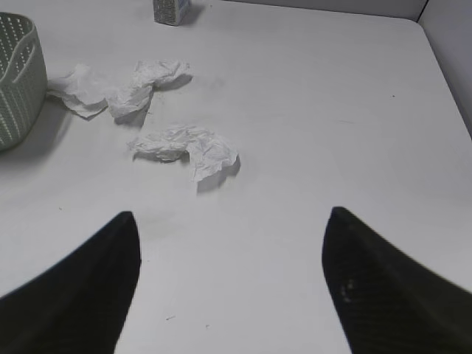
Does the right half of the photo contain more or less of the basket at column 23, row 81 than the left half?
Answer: less
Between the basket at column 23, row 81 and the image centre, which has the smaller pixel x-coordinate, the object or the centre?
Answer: the object
